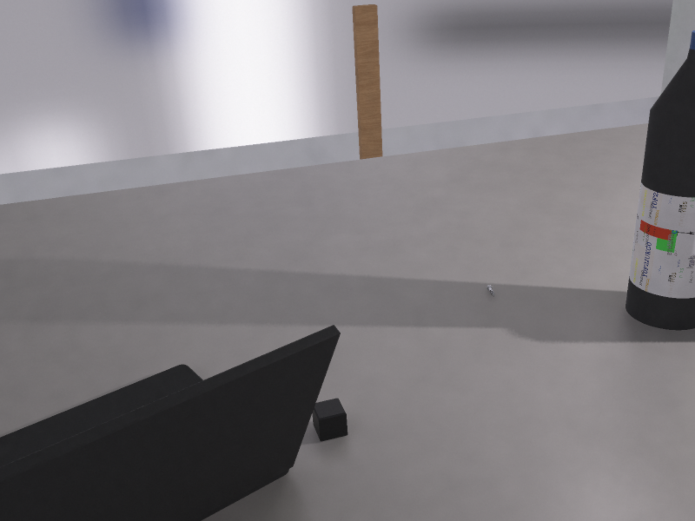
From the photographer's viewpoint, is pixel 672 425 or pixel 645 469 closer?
pixel 645 469

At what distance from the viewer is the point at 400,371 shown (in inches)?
28.81

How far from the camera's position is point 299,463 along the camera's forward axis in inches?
24.07

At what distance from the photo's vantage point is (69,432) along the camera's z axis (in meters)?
0.65

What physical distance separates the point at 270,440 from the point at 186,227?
67.3 cm

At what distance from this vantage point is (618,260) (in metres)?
0.94

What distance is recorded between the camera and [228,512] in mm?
563

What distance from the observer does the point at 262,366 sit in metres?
0.43

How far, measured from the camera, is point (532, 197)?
1179 millimetres

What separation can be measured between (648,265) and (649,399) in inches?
6.55

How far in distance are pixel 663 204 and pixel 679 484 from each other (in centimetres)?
29.7

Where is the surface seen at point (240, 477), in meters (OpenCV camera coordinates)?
(-0.083, 0.167, 0.541)

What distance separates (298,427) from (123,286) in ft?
1.64

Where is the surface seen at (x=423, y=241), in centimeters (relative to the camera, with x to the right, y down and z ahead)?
(11.2, -2.8, 103.5)

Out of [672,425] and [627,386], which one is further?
[627,386]

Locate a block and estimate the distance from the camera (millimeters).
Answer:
(329,419), 628 millimeters

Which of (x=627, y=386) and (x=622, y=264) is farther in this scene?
(x=622, y=264)

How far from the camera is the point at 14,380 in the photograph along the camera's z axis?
756 mm
